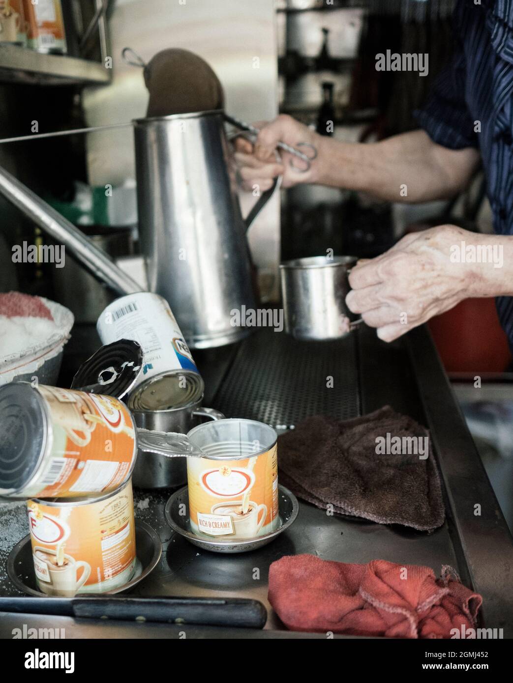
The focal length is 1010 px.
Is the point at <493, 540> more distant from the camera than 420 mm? yes
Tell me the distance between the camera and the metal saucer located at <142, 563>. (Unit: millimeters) 781
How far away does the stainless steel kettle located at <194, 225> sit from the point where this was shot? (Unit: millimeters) 1092
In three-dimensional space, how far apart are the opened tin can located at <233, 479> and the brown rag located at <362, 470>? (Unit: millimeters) 195
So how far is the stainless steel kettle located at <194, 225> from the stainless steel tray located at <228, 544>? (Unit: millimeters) 422
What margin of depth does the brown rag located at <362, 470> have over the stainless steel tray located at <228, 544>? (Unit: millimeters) 138
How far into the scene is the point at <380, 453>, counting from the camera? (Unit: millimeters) 948
